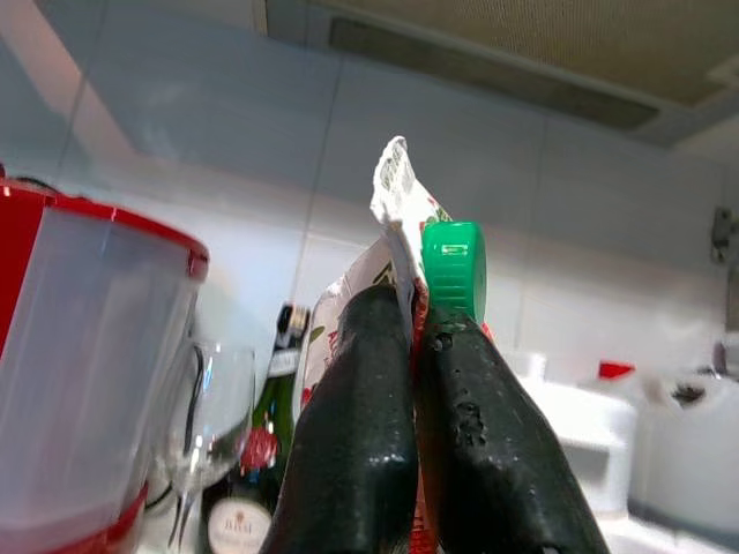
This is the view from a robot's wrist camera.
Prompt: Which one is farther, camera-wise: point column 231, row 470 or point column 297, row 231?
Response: Point column 297, row 231

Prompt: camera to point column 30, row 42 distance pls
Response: 54.6cm

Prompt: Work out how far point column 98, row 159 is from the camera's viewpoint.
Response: 54.3cm

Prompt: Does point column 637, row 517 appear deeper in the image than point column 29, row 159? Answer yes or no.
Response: No

